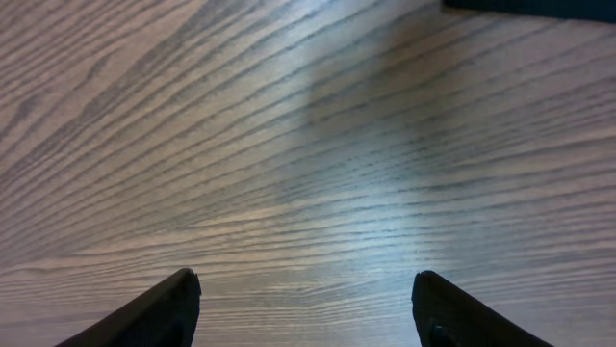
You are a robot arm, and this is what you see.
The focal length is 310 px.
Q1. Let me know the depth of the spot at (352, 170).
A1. 178 millimetres

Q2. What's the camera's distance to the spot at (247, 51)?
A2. 159 millimetres

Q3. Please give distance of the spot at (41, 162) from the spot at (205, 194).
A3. 133 millimetres

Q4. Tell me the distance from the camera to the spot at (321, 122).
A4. 169 millimetres

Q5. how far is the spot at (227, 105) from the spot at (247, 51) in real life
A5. 33 millimetres

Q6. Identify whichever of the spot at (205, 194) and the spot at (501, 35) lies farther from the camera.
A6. the spot at (205, 194)

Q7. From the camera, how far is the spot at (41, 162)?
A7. 230 millimetres

